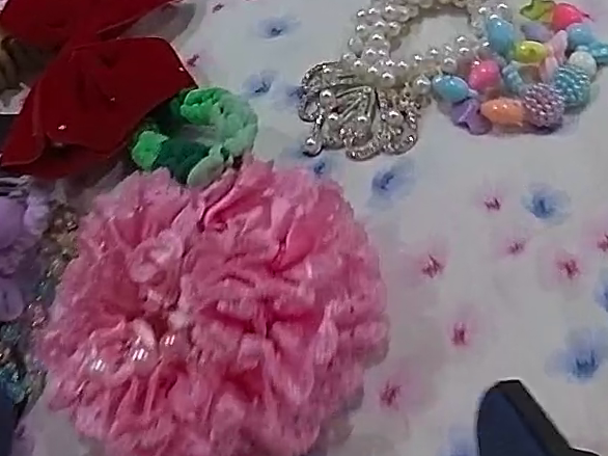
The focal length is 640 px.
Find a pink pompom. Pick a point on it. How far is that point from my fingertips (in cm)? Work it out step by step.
Where the fingertips would meet: pixel (246, 383), depth ≈ 12.9 cm
Pink pompom: pixel (219, 318), depth ≈ 14.4 cm
Ahead = object depth − fingertip depth = 14.4 − 12.9 = 1.5 cm
Right of the fingertips ≈ -0.6 cm
Down from the fingertips ≈ -1.1 cm
Distance = √(ahead² + right² + down²) = √(1.5² + (-0.6)² + (-1.1)²) = 2.0 cm
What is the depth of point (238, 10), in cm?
26.6
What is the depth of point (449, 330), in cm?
15.6
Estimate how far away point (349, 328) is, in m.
0.150
